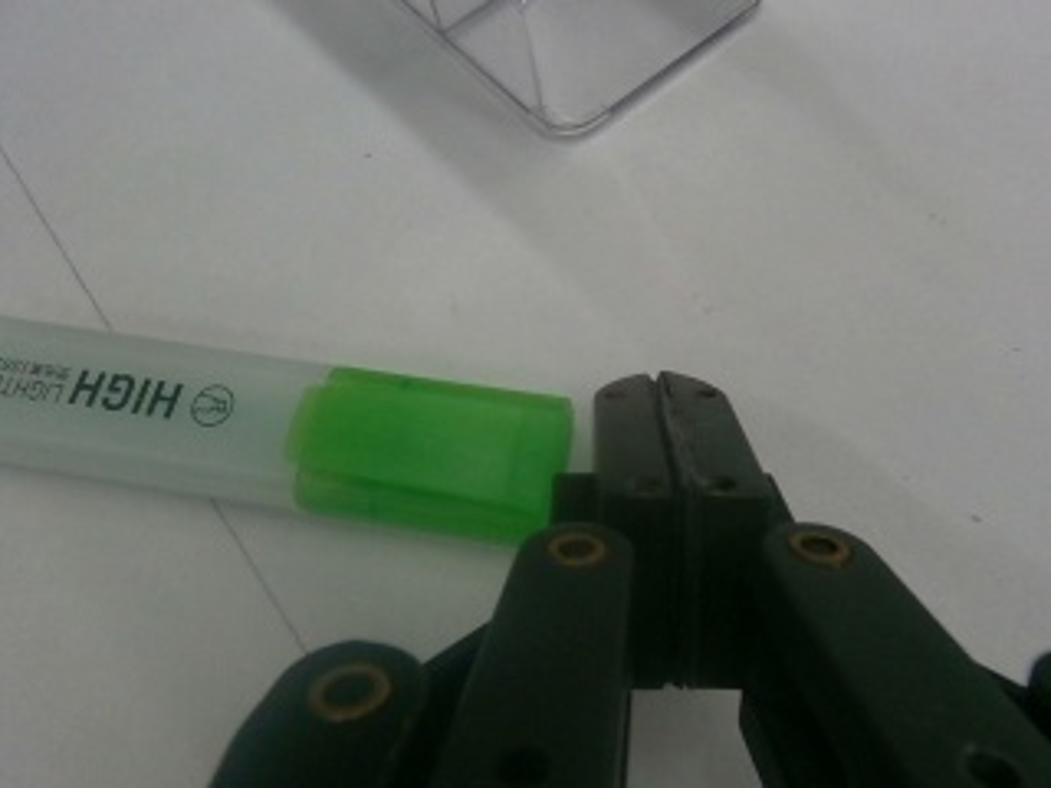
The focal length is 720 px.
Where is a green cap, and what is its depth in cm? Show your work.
Location: (418, 451)
Endpoints: (418, 522), (438, 382)
Apparent span = sqrt((438 - 418)^2 + (522 - 382)^2) = 141 px
True span: about 2.1 cm
Distance from the camera = focal length * true span / apparent span = 720 * 2.1 / 141 = 10.7 cm
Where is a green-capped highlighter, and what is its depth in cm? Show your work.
Location: (231, 425)
Endpoints: (218, 496), (238, 353)
Apparent span = sqrt((238 - 218)^2 + (496 - 353)^2) = 144 px
True span: about 2.3 cm
Distance from the camera = focal length * true span / apparent span = 720 * 2.3 / 144 = 11.5 cm
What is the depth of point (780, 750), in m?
0.067
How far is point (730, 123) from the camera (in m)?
0.142
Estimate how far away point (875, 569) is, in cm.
6.7
